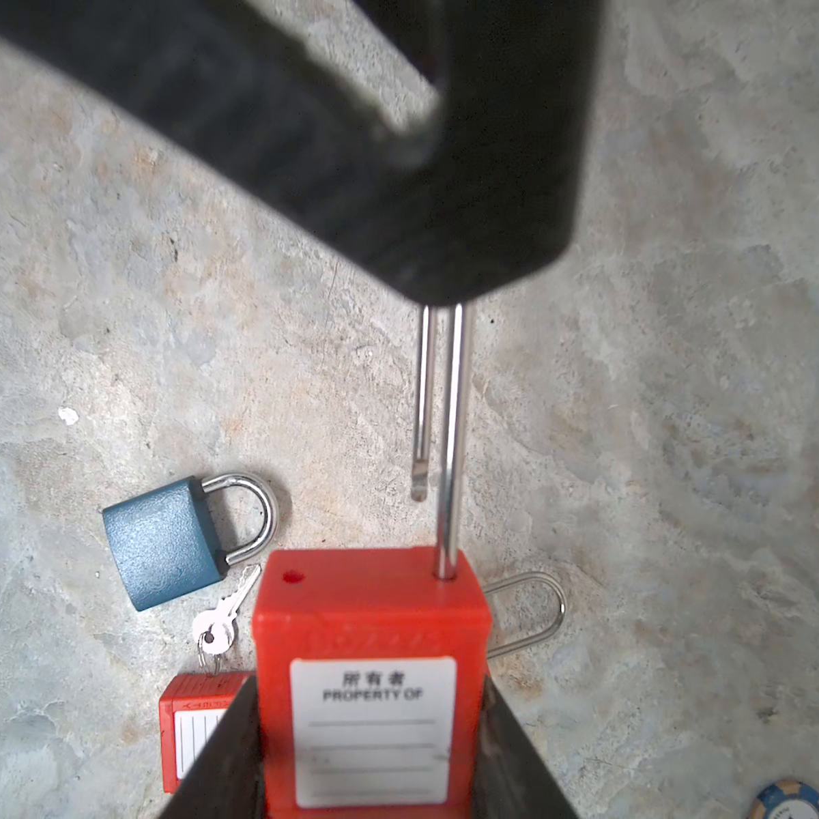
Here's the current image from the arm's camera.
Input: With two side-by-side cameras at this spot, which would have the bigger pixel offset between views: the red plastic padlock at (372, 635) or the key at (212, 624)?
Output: The red plastic padlock
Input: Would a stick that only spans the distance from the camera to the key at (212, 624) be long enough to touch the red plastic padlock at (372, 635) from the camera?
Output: Yes
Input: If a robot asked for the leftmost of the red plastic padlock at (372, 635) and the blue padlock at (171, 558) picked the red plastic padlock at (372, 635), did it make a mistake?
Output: Yes
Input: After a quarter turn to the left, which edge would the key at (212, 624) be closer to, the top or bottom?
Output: Bottom
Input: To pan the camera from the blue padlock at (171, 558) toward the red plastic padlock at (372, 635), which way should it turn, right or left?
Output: Right
